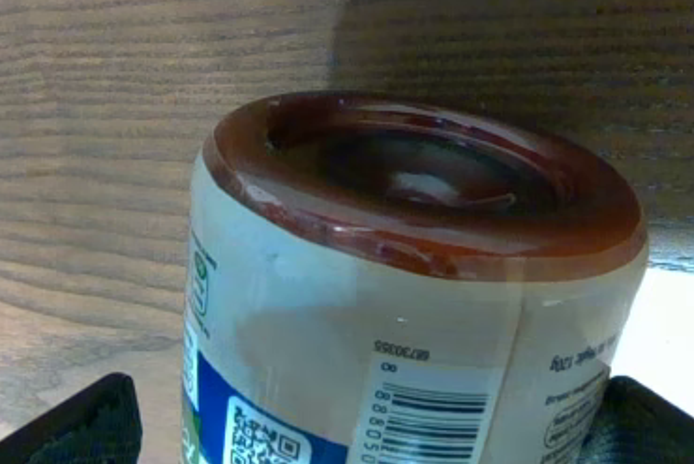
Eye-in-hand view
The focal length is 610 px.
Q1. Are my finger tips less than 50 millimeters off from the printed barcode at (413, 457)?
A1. Yes.

